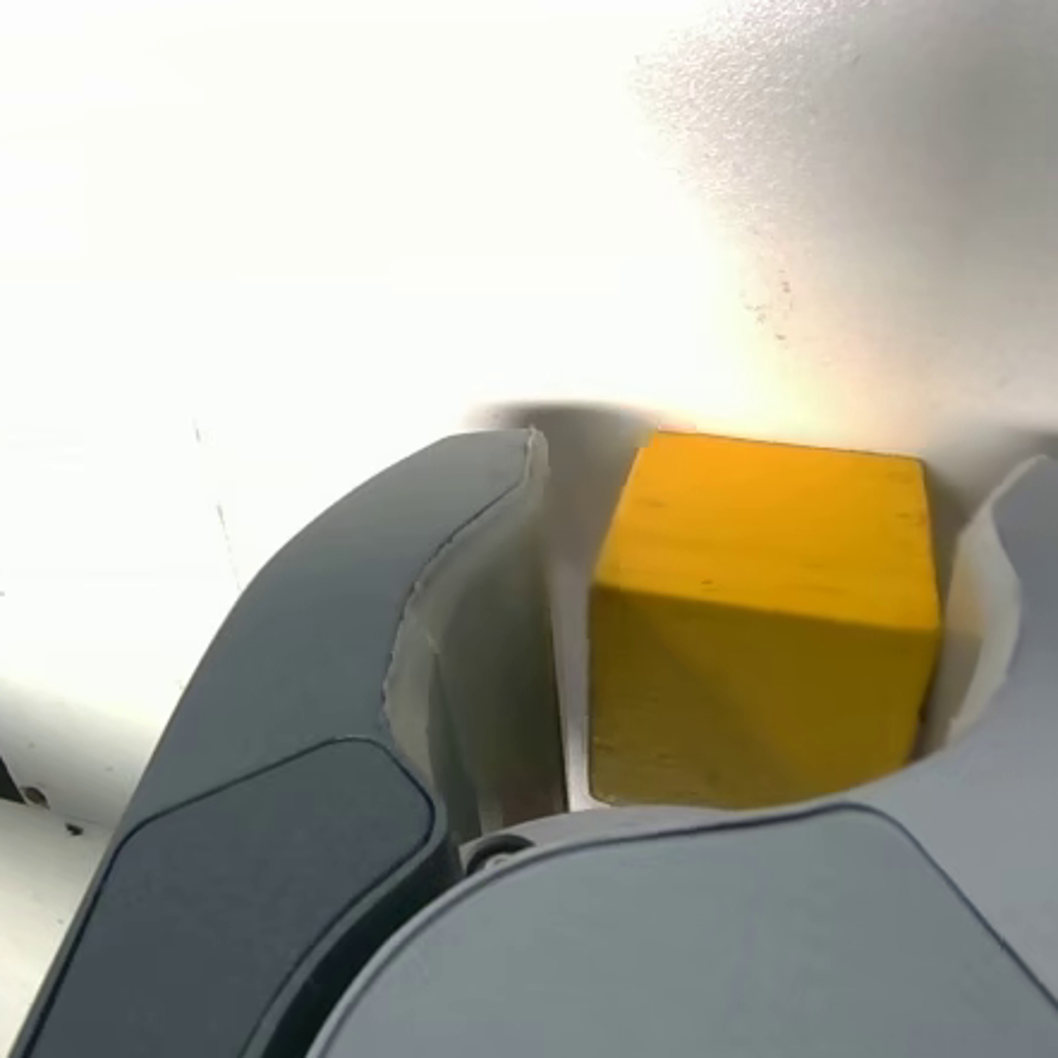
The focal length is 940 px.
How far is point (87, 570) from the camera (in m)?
0.20
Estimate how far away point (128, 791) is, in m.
0.24
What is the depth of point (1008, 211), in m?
0.11
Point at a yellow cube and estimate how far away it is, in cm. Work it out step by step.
Position in the image: (767, 618)
Edges: (590, 621), (939, 621)
Apparent span = 939 − 590 = 349 px
Physical span ≈ 4.0 cm
Depth = focal length × physical span ÷ apparent span = 940 × 4.0 ÷ 349 = 10.8 cm
